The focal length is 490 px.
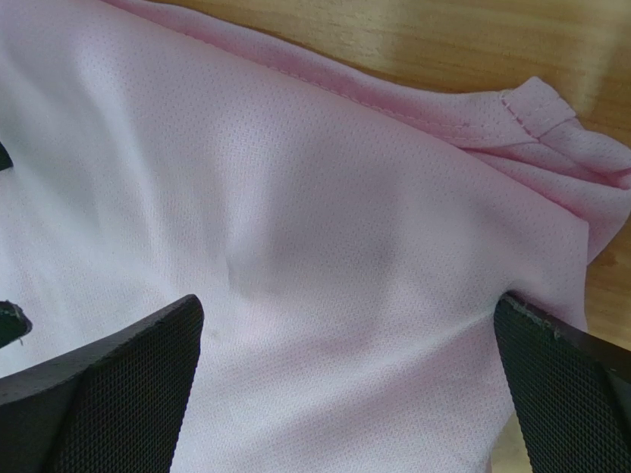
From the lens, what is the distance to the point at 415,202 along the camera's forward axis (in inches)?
5.37

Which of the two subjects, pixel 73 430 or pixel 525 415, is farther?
pixel 525 415

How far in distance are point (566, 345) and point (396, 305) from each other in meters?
0.062

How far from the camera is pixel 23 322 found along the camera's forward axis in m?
0.141

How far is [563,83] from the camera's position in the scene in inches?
4.74

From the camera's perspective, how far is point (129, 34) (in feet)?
0.496

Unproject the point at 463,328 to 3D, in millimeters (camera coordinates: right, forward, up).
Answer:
(46, 147, -28)

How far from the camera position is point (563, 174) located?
12.8 cm

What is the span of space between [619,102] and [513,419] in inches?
4.55

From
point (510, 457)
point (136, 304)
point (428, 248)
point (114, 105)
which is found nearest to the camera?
point (428, 248)

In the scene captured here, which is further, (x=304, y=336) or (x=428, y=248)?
(x=304, y=336)

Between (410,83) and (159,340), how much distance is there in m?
0.094

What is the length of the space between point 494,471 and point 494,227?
115 millimetres

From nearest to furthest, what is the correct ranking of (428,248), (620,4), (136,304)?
(620,4), (428,248), (136,304)

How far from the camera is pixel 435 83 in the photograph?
0.133 metres

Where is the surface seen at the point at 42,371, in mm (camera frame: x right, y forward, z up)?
(-51, 94, -25)

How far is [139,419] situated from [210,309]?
0.080 metres

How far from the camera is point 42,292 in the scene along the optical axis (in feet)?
0.743

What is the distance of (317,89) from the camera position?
0.461ft

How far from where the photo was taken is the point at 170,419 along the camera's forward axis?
12.5 cm

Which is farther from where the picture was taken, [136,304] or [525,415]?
[136,304]

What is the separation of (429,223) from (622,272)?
5.9 centimetres

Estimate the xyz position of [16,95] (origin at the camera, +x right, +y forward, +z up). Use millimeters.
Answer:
(-105, 181, 50)
